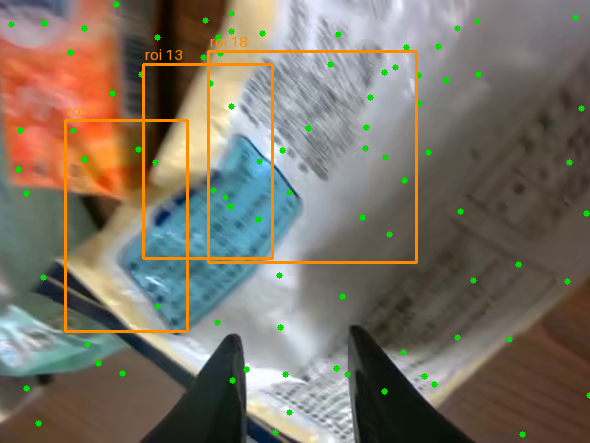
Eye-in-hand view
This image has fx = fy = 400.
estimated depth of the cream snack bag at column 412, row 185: 109 millimeters
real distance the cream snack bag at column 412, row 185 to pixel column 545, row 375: 78 millimeters
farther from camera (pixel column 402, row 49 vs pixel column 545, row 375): pixel column 545, row 375
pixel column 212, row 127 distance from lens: 115 millimeters
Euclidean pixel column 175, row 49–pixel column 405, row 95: 86 millimeters
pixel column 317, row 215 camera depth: 114 millimeters
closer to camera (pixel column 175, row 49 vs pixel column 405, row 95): pixel column 405, row 95
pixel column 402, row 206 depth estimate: 111 millimeters
